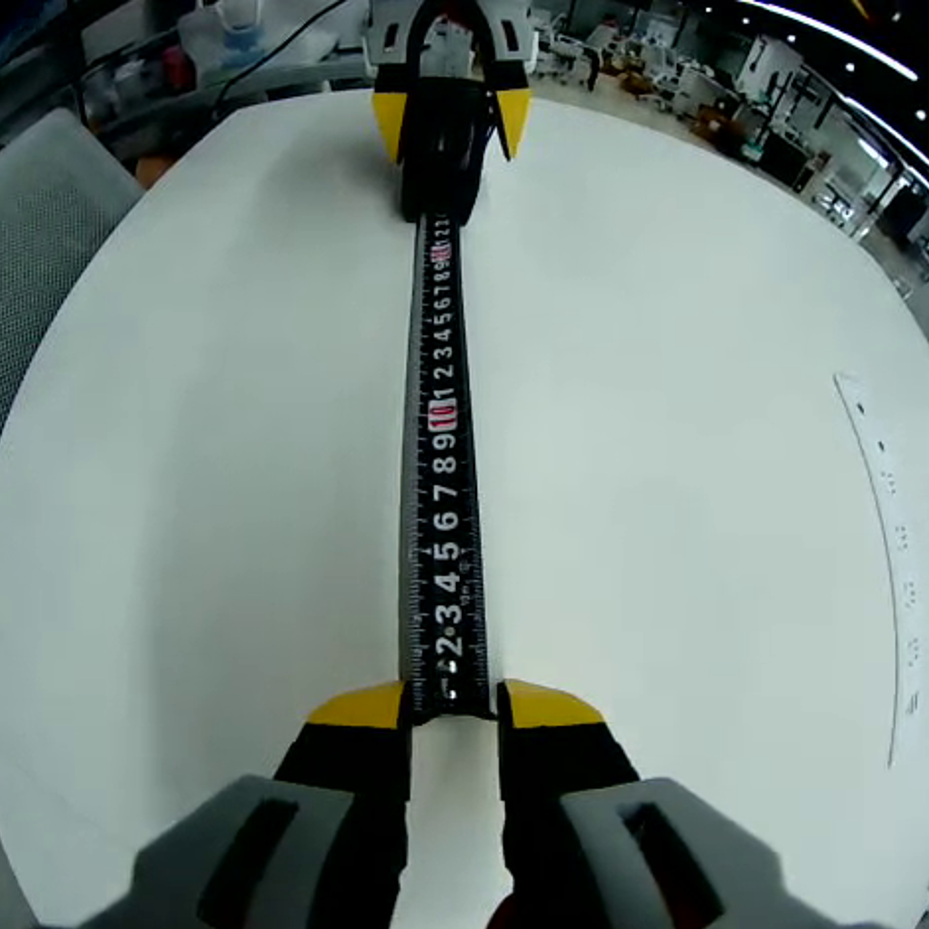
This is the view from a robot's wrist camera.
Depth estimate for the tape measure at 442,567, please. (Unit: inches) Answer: It's roughly 5.1 inches from the lens.
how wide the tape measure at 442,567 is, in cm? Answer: The tape measure at 442,567: about 2.5 centimetres.
